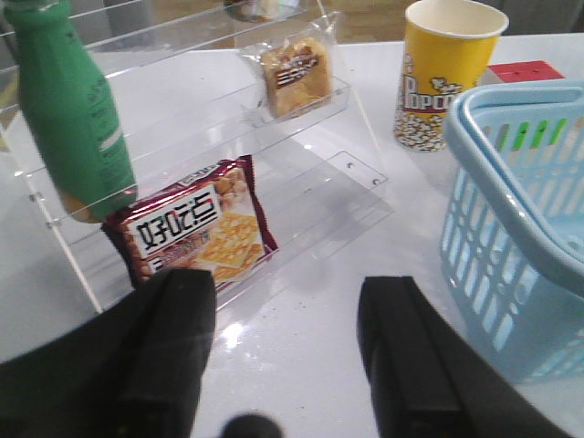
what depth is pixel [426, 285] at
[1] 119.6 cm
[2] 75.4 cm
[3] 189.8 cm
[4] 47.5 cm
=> 4
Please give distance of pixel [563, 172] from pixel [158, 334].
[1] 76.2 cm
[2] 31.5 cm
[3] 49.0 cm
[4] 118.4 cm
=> 3
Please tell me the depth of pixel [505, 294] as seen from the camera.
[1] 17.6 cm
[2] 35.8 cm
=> 2
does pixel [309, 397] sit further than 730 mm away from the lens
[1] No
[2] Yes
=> 1
